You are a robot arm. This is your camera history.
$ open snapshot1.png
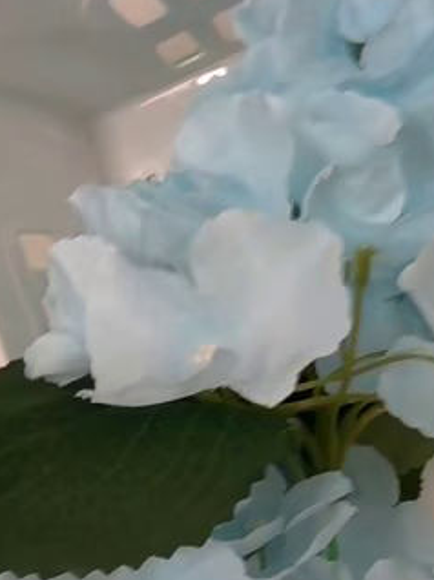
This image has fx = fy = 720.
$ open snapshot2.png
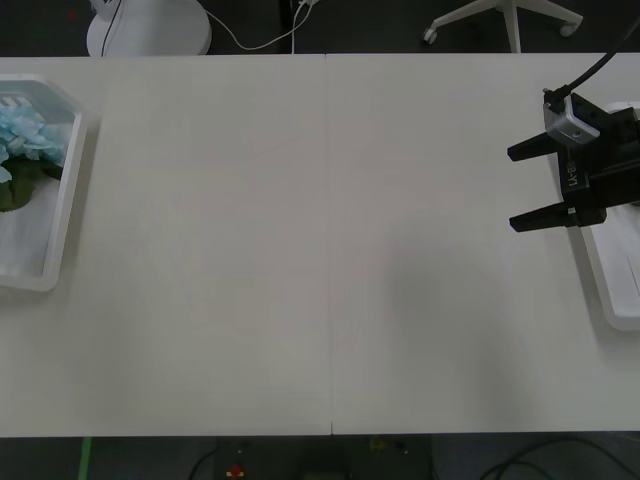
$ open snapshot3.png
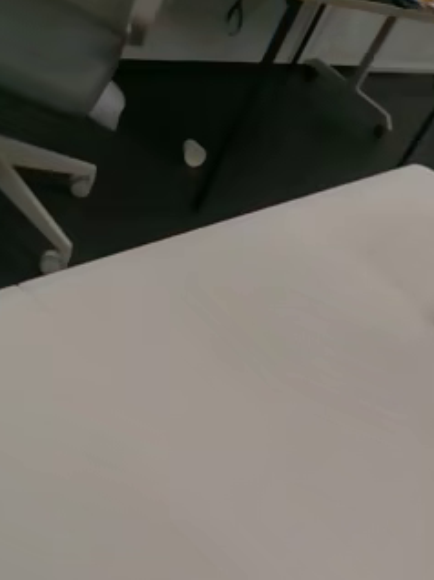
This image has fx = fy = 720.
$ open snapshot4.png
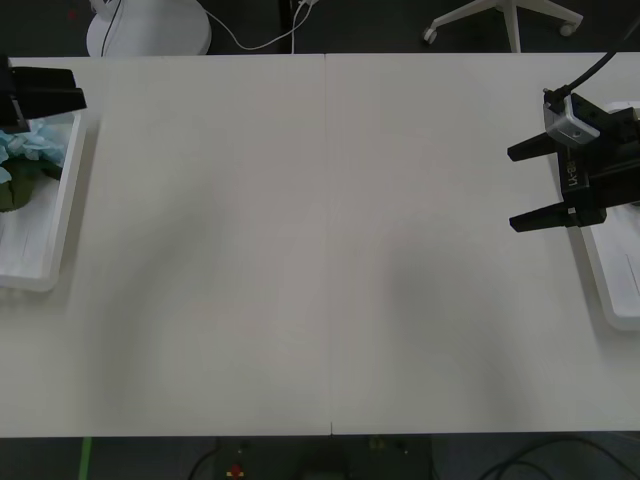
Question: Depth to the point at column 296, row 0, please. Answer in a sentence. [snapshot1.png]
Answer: From where the picture was taken, the point at column 296, row 0 is about 19.6 centimeters away.

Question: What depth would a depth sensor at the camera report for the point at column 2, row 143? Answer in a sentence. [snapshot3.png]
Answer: The point at column 2, row 143 has a depth from the camera of 186.5 centimeters.

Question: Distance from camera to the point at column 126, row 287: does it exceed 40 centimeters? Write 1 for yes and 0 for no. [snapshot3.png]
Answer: 1

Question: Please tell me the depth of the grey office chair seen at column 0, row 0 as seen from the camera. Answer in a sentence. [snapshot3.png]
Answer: The grey office chair seen at column 0, row 0 appears at a camera distance of 168.4 centimeters.

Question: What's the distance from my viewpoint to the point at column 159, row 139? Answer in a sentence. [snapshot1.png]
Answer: In camera coordinates, the point at column 159, row 139 has a depth of 33.5 centimeters.

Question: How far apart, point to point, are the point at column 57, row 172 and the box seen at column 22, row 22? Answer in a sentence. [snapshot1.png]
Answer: As the crow flies, the point at column 57, row 172 to the box seen at column 22, row 22 is 6.4 centimeters.

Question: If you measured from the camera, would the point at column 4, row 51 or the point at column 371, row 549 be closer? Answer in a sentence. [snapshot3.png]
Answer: From the camera's viewpoint, the closer of the point at column 4, row 51 and the point at column 371, row 549 is the point at column 371, row 549.

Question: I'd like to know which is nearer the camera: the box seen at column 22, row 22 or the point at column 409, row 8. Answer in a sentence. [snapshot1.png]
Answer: Of the two, the box seen at column 22, row 22 and the point at column 409, row 8, the one nearest the camera is the point at column 409, row 8.

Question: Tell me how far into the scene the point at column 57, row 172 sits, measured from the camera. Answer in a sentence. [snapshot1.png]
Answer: Looking through the camera, the point at column 57, row 172 is about 31.2 centimeters away.

